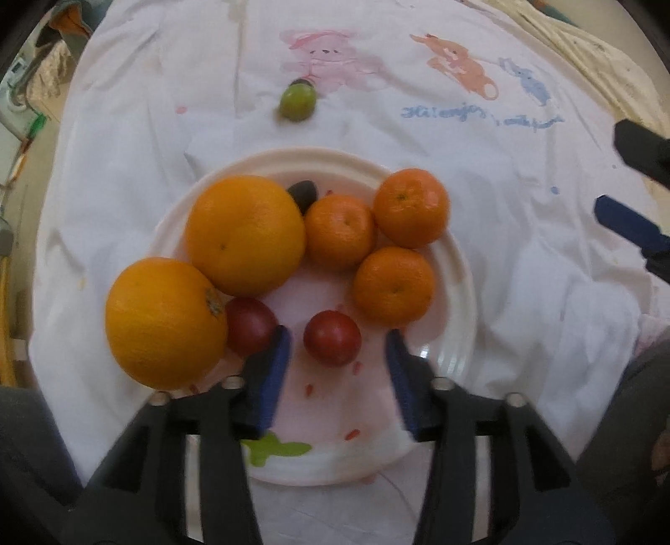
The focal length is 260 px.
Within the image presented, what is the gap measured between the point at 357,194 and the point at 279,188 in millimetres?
59

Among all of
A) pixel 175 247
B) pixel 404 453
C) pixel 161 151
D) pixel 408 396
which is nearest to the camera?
pixel 408 396

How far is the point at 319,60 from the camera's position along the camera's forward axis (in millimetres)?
205

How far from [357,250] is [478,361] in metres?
0.107

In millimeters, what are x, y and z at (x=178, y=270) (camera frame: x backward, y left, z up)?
(-95, 67, -1)

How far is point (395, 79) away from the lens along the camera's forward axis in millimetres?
205

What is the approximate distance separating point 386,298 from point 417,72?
0.811 feet

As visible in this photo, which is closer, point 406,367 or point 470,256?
point 406,367

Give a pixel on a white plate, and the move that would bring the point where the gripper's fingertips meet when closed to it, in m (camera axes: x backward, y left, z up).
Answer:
[460,268], offset (-0.012, -0.075, 0.035)

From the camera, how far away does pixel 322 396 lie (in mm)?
136

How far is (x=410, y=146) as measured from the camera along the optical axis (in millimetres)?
188

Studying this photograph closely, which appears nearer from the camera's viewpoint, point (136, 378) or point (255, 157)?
point (136, 378)

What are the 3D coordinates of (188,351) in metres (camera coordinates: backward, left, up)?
(-0.084, 0.057, -0.031)

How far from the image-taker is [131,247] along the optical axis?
0.132 metres

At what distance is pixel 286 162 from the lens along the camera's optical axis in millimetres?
152

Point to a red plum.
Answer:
[332,337]

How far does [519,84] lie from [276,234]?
41.0 centimetres

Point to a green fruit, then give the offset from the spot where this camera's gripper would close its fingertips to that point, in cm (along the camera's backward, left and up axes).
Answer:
[297,101], offset (-4.0, 3.0, 16.6)

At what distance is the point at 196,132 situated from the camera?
6.45 inches

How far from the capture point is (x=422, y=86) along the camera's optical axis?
0.203 meters
